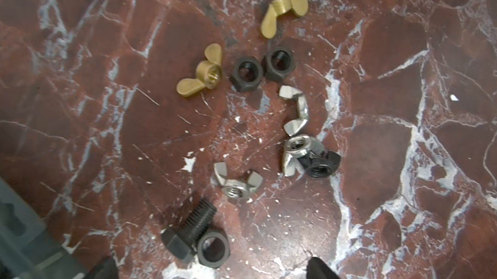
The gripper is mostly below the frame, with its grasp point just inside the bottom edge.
Hey, is the hand aimed at the black hex nut at x=213, y=248 to within about 1 inch? Answer yes or no.

no

How far would my fingertips travel in a straight line to get to the black screw at x=189, y=228? Report lengths in inches. Number only.

3

Question for the scene: gripper goes 0.9 inches ahead in its facing direction — is the black hex nut at x=213, y=248 still beyond it? Answer yes or no.

yes

